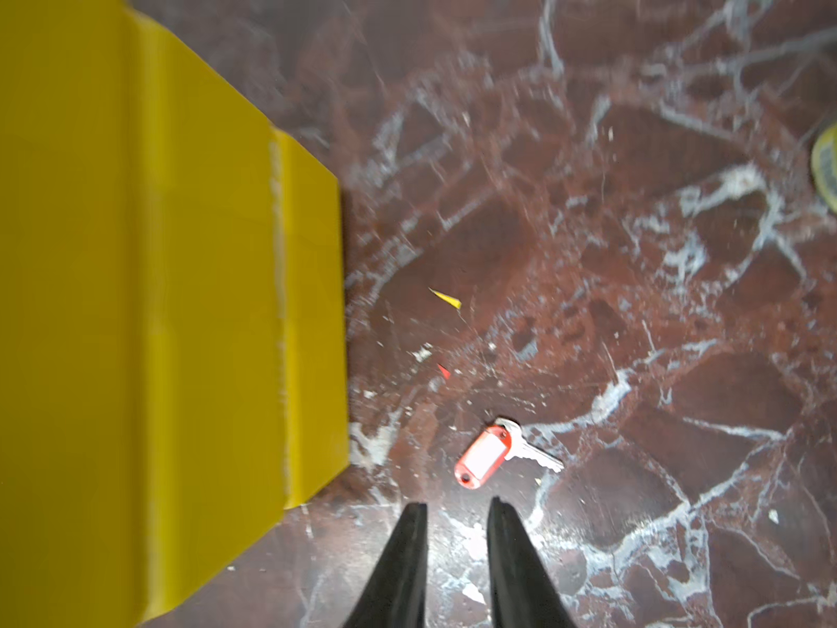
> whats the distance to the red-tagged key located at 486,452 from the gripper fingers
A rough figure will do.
approx 16 centimetres
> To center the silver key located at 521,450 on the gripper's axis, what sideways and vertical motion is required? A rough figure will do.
right: 4 centimetres, down: 10 centimetres
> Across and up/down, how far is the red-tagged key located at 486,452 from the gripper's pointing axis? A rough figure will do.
right: 2 centimetres, down: 10 centimetres
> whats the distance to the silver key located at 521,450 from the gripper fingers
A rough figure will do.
approx 16 centimetres
